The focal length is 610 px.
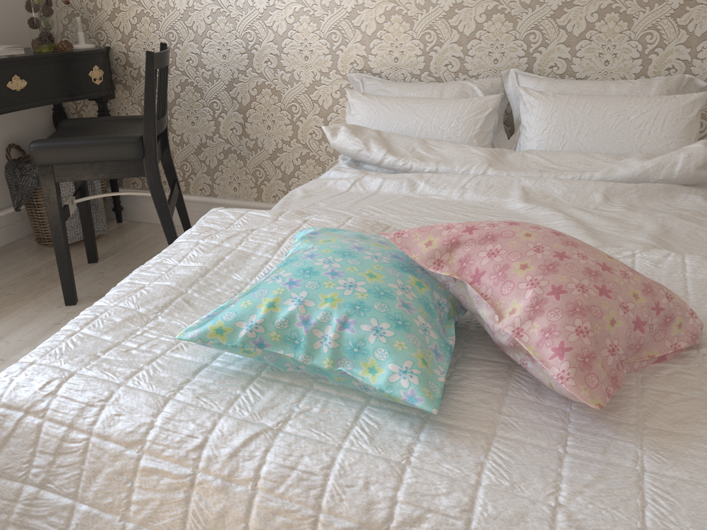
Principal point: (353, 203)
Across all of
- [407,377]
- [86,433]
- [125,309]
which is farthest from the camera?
[125,309]

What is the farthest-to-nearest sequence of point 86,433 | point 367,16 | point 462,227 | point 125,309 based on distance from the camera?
point 367,16
point 125,309
point 462,227
point 86,433

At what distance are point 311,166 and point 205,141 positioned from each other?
510 millimetres

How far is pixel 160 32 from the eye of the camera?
8.55 ft

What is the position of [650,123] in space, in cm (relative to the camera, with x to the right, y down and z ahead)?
(87, -24, 179)

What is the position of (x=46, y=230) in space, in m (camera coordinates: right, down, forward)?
(-1.32, 0.11, 2.63)

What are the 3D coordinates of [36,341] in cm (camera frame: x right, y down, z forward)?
(-99, 43, 191)

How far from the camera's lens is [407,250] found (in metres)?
0.89

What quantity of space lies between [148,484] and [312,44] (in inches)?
75.8

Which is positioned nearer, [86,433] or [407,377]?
[407,377]

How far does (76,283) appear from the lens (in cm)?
230

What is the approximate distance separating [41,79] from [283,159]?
38.6 inches

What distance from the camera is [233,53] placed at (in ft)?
8.29

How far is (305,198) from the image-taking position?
1.68 metres

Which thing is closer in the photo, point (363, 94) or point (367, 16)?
point (363, 94)

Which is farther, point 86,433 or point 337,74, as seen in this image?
point 337,74

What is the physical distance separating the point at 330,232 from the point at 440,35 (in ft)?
4.59

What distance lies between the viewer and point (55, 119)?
284 cm

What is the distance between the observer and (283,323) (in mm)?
817

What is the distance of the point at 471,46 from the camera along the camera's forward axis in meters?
2.21

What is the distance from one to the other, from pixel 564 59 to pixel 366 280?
5.20 feet

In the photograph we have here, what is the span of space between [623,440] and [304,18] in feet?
6.60

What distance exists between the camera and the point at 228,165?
270 cm
